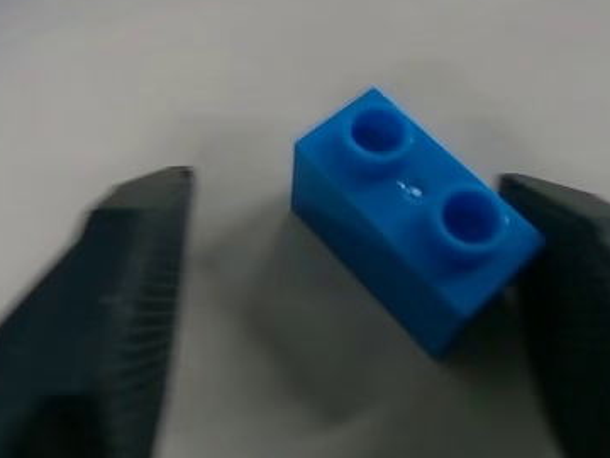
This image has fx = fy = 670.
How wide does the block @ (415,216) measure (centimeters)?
Roughly 3.2 centimetres.
